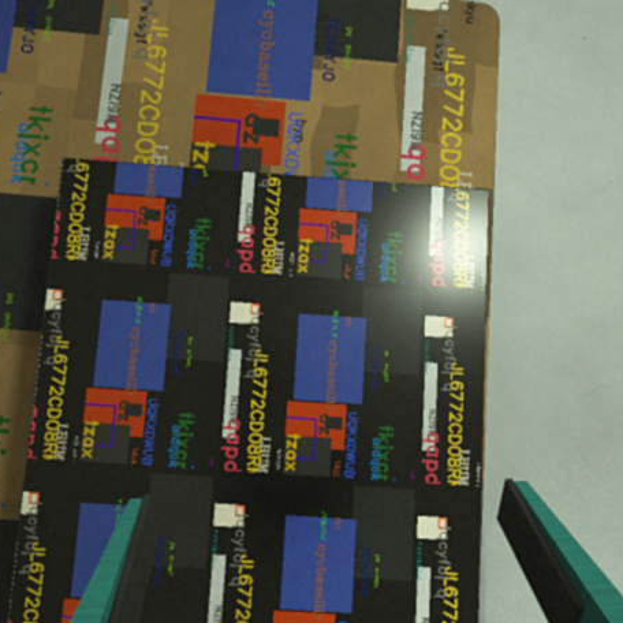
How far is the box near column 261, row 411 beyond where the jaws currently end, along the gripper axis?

10.9 cm

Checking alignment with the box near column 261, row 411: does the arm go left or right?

left

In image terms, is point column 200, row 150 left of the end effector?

yes

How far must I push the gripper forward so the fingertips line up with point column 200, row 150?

22.7 cm

